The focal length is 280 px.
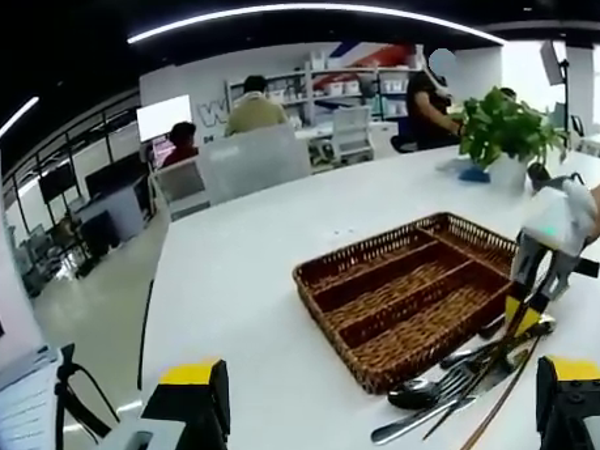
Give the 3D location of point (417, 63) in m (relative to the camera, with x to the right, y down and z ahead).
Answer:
(2.117, -3.324, 4.504)

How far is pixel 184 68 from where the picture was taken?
147.99 inches

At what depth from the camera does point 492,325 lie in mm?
293

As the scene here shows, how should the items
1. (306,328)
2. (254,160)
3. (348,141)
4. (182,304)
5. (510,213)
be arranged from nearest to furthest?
(306,328)
(182,304)
(510,213)
(254,160)
(348,141)

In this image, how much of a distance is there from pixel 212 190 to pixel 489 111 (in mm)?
1083

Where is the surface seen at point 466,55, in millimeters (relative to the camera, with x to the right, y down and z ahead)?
(3159, -3710, 4228)

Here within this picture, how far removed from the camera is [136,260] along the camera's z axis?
108.17 inches

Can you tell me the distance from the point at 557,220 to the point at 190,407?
0.311 metres

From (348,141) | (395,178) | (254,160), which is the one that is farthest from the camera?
(348,141)

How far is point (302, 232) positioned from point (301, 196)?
11.23 inches

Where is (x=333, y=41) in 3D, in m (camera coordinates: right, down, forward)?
(0.365, -3.174, 3.999)

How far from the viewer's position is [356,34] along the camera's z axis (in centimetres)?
395.4

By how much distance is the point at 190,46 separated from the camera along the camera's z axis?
3567 millimetres

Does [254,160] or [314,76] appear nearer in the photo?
[254,160]

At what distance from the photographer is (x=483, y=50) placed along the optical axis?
3.814m

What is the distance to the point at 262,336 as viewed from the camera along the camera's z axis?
392 mm

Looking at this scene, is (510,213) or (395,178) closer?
(510,213)

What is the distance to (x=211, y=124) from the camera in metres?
4.190

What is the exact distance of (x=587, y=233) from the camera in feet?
0.514

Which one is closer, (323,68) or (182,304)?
(182,304)

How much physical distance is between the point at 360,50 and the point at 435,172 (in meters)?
4.439

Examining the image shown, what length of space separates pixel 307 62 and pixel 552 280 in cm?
487.6

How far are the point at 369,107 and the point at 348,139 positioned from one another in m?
0.429
